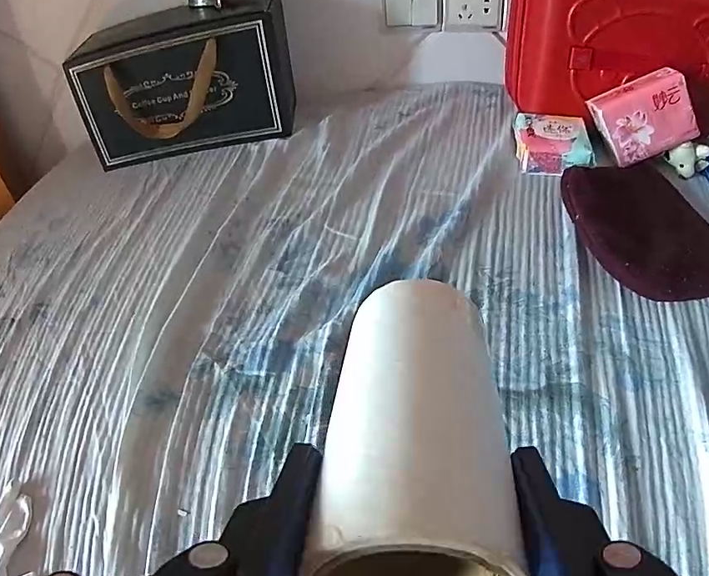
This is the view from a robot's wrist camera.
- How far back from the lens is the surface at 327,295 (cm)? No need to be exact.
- 46 centimeters
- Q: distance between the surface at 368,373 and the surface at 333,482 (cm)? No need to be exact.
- 3 centimeters
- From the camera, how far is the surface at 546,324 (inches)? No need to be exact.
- 17 inches
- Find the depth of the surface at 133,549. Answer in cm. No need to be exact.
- 32 centimeters
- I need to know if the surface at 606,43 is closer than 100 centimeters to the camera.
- yep
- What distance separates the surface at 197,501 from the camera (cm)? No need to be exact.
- 35 centimeters
